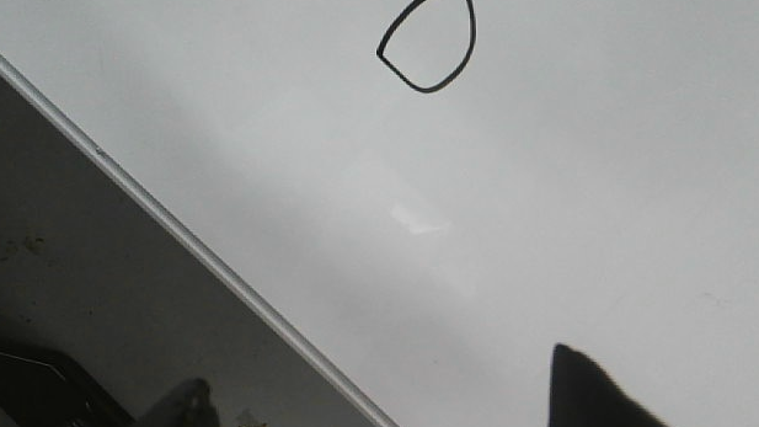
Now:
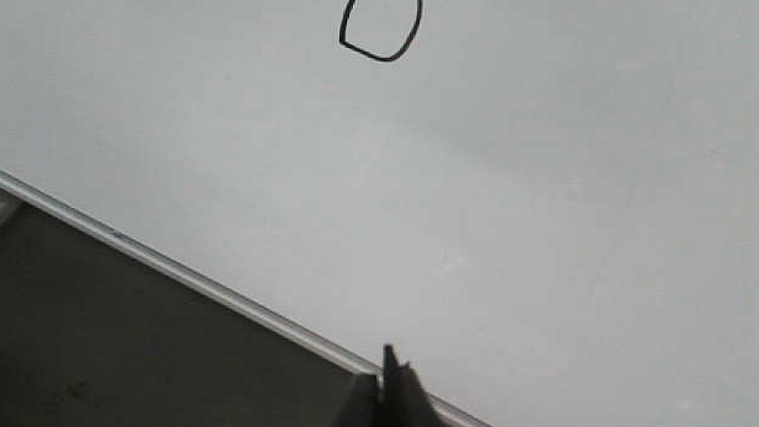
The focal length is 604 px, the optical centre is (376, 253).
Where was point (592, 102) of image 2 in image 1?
[610, 208]
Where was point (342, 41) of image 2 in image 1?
[380, 54]
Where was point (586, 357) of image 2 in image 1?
[524, 420]
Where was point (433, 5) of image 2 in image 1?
[485, 56]
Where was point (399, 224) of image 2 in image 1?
[386, 246]
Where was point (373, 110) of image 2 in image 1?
[393, 133]
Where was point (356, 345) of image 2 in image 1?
[313, 333]
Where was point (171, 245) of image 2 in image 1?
[155, 182]
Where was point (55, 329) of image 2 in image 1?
[24, 176]
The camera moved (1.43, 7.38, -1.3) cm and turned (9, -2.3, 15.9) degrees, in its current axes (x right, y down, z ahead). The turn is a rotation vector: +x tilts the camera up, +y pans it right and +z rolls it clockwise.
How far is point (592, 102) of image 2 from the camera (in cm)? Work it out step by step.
In image 1: (610, 208)
Lens distortion: small
Without the rotation = (610, 208) rotated by (-9, 2.3, -15.9) degrees = (628, 235)
Parallax in y = 235 - 102 = 133 px
Pixels from centre = 235 - 253 = -18 px
Depth = (focal length * move down - pixels from centre * move ahead) / parallax = (604 * 7.38 - (-18) * (-1.3)) / 133 = (4457.52 - 23.4) / 133 = 4434.12 / 133 = 33.3 cm
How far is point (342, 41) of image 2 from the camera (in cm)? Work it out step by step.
In image 1: (380, 54)
Lens distortion: small
Without the rotation = (380, 54) rotated by (-9, 2.3, -15.9) degrees = (364, 157)
Parallax in y = 157 - 41 = 116 px
Pixels from centre = 157 - 253 = -96 px
Depth = (focal length * move down - pixels from centre * move ahead) / parallax = (604 * 7.38 - (-96) * (-1.3)) / 116 = (4457.52 - 124.8) / 116 = 4332.72 / 116 = 37.4 cm
